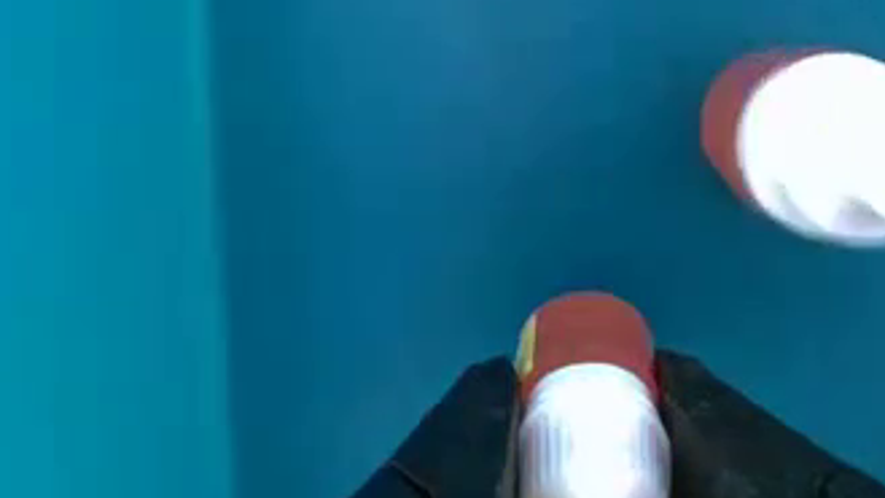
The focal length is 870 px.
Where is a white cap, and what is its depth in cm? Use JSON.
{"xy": [837, 144], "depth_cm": 7.8}
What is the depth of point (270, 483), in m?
0.144
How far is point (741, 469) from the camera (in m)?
0.074
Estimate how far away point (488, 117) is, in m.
0.128
